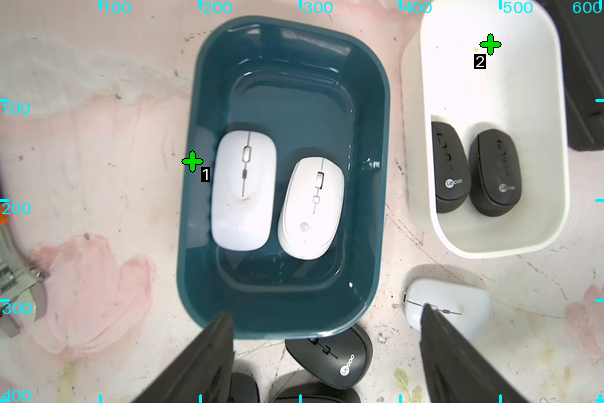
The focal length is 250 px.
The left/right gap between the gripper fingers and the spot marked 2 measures 20.3 cm to the right.
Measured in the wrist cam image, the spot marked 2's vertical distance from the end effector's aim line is 9.3 cm up.
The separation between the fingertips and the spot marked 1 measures 16.1 cm.
